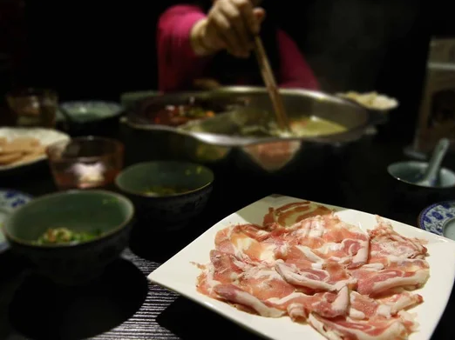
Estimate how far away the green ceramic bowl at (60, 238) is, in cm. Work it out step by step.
Edge pixels: (2, 226), (131, 226)
Real size across the view ≈ 12.1 cm
Apparent size = 131 - 2 = 129 px
Focal length ≈ 400 px
Distance from the camera = focal length × real size / apparent size = 400 × 12.1 / 129 = 37.5 cm
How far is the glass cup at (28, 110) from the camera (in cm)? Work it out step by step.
Edge pixels: (6, 100), (58, 100)
Real size across the view ≈ 9.5 cm
Apparent size = 58 - 6 = 52 px
Distance from the camera = focal length × real size / apparent size = 400 × 9.5 / 52 = 73.1 cm
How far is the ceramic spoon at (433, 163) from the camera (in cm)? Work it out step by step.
Edge pixels: (448, 138), (424, 186)
Real size across the view ≈ 7.8 cm
Apparent size = √((448 - 424)² + (186 - 138)²) = 54 px
Distance from the camera = focal length × real size / apparent size = 400 × 7.8 / 54 = 57.8 cm
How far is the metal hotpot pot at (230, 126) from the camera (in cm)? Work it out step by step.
Edge pixels: (120, 123), (369, 123)
Real size across the view ≈ 34.8 cm
Apparent size = 369 - 120 = 249 px
Distance from the camera = focal length × real size / apparent size = 400 × 34.8 / 249 = 55.9 cm
